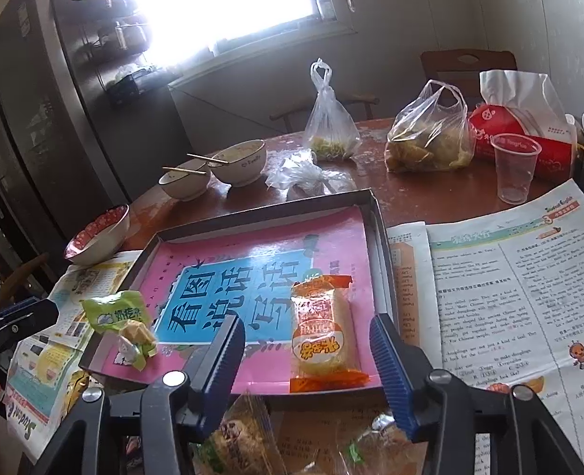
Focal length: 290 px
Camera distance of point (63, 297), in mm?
Point (63, 297) has a depth from the camera of 422 mm.
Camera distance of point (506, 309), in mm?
Point (506, 309) has a depth from the camera of 189 mm.
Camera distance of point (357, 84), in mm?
Point (357, 84) has a depth from the camera of 1155 mm.
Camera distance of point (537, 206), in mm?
Point (537, 206) has a depth from the camera of 247 mm.
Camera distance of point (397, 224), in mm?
Point (397, 224) has a depth from the camera of 320 mm.
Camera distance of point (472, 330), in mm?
Point (472, 330) has a depth from the camera of 189 mm.
